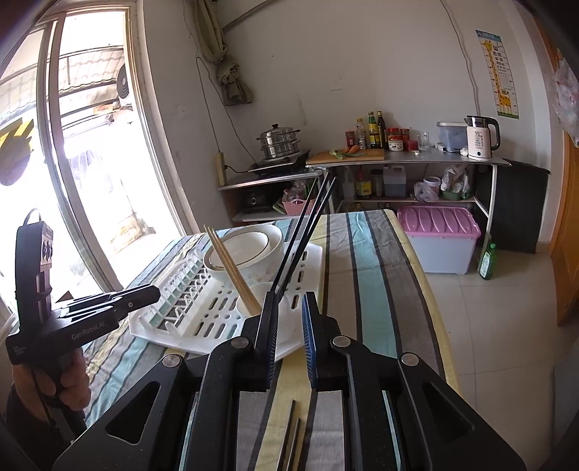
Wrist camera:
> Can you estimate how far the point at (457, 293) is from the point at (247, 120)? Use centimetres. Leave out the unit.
194
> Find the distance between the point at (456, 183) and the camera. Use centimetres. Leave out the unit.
112
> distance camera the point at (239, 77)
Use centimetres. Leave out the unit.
140
